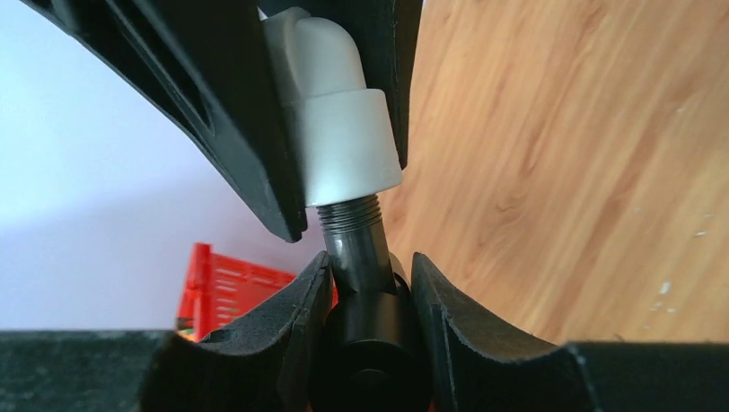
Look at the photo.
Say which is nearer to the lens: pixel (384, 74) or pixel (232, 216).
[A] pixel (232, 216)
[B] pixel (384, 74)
[B] pixel (384, 74)
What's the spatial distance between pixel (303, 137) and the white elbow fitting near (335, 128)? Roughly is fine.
1 cm
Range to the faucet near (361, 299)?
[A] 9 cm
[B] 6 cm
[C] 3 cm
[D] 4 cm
[A] 9 cm
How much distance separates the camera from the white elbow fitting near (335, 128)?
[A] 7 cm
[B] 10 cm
[B] 10 cm
